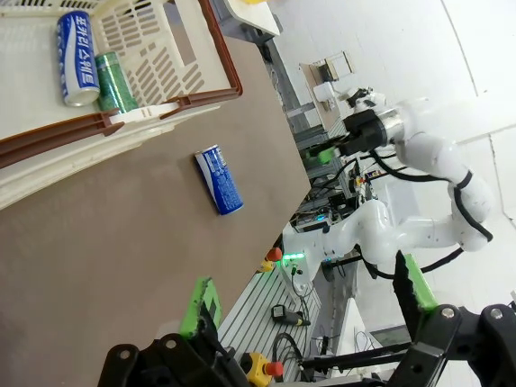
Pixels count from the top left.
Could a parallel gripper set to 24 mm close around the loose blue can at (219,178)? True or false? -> false
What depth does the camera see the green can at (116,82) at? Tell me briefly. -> Roughly 399 mm from the viewpoint.
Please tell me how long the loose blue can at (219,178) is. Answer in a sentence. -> It comes to about 132 mm.
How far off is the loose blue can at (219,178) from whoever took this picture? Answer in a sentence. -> It's about 615 mm away.
